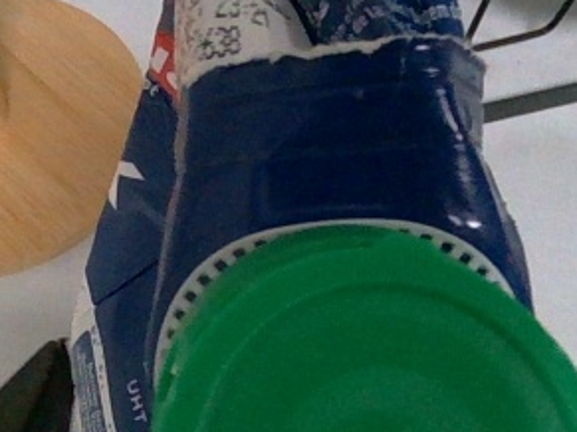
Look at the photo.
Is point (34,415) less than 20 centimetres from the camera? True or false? true
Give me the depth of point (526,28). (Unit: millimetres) 334 millimetres
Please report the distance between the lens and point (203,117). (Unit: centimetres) 6.8 centimetres
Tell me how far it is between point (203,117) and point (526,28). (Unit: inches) 11.6 inches
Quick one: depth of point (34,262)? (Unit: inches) 10.3 inches
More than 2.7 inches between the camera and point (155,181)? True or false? true
